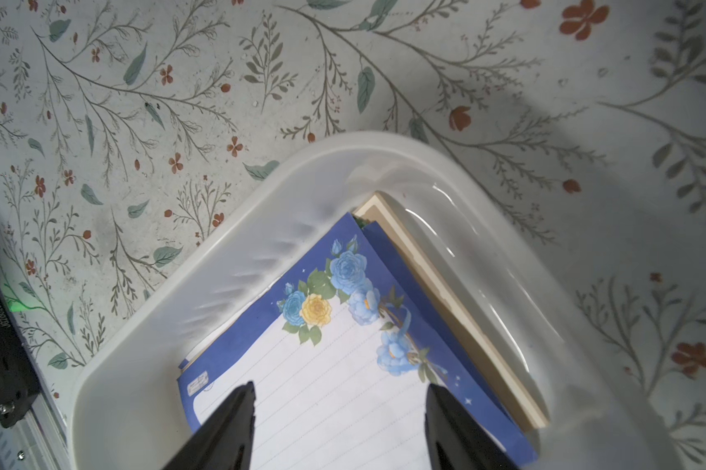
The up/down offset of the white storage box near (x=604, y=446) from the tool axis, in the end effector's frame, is 0.04 metres down.
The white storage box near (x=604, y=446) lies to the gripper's right.
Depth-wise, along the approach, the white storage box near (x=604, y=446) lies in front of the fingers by 0.01 metres.
